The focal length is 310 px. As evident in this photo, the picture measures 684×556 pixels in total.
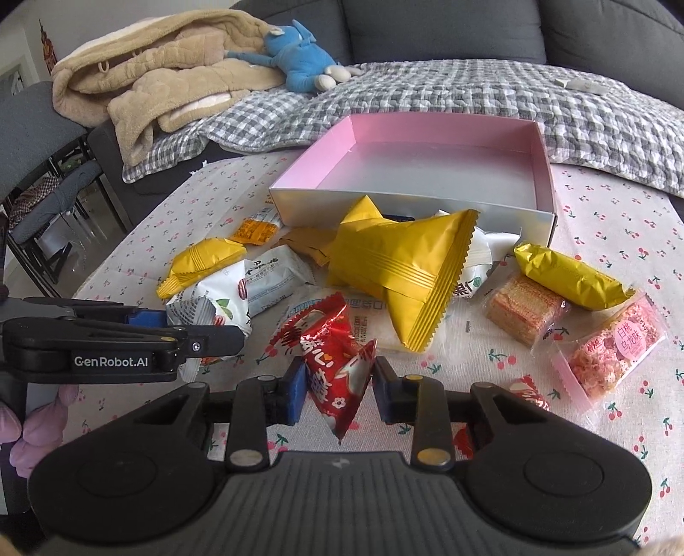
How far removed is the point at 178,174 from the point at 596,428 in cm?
83.9

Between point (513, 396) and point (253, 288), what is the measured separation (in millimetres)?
205

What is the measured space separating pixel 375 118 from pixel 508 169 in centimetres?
18.5

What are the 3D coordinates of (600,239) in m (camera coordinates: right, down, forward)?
(0.238, -0.046, 0.214)

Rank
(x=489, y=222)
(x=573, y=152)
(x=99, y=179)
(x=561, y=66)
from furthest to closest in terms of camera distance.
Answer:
1. (x=99, y=179)
2. (x=561, y=66)
3. (x=573, y=152)
4. (x=489, y=222)

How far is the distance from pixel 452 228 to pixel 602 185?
0.30 m

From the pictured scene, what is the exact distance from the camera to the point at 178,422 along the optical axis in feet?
0.22

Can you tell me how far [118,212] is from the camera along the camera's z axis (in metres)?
1.21

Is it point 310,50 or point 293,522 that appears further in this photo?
point 310,50

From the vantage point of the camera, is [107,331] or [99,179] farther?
[99,179]

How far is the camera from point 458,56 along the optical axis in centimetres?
62.2

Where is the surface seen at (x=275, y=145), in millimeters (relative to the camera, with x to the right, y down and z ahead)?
(-103, -237, 475)

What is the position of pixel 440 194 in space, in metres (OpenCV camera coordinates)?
(0.102, -0.096, 0.297)

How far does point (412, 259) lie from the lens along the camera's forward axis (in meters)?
0.15

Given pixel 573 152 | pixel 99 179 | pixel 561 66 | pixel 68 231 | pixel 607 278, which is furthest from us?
pixel 68 231

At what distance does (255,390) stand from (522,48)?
0.95 m

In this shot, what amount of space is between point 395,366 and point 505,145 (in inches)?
12.34

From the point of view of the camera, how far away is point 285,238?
0.960 ft

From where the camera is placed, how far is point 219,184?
18.22 inches

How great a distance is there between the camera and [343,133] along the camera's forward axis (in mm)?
386

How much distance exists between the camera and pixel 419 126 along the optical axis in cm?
36.1

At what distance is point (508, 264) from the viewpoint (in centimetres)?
19.4
